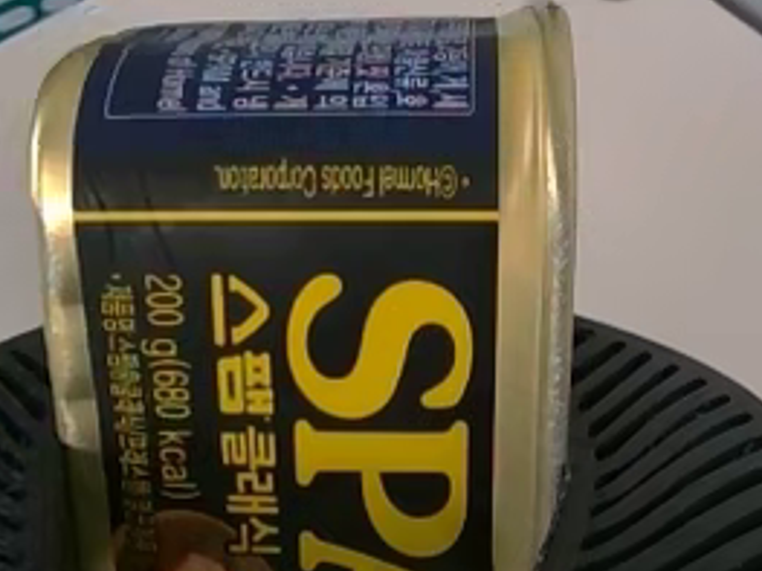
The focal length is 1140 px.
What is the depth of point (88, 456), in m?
0.101
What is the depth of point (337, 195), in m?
0.093
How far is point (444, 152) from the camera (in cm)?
9.3
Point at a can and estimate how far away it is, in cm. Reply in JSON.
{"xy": [308, 221], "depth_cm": 9.3}
